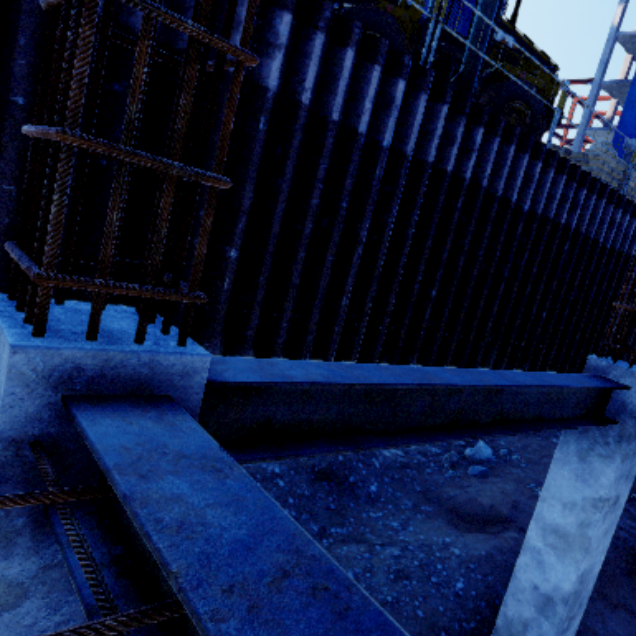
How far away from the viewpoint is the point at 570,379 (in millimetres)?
4290

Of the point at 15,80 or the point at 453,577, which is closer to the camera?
the point at 15,80

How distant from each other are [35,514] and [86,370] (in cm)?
48

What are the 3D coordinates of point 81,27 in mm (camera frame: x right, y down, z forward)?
(-622, -774, 1489)

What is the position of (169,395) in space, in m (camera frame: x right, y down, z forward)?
(-0.50, 0.27, 1.84)

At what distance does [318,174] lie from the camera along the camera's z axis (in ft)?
23.7

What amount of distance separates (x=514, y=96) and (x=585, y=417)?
10227 mm

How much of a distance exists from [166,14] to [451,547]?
770 centimetres

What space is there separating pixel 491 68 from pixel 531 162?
12.8ft

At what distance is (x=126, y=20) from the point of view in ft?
18.2

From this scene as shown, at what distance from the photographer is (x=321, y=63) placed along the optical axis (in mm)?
6921

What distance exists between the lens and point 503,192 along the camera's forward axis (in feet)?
32.4

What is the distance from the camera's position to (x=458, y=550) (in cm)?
747

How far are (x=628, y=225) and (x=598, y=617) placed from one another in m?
9.68

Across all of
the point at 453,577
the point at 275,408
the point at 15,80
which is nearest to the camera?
the point at 275,408

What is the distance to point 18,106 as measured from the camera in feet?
16.9

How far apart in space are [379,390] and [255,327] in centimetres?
459

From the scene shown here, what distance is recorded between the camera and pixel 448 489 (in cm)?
909

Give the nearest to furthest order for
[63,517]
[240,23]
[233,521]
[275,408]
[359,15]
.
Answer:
[233,521] < [63,517] < [275,408] < [240,23] < [359,15]

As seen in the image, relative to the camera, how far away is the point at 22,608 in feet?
5.78

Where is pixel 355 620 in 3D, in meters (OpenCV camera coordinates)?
(0.07, 0.56, 0.96)

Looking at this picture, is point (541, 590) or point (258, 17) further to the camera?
point (258, 17)

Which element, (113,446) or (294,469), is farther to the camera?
(294,469)
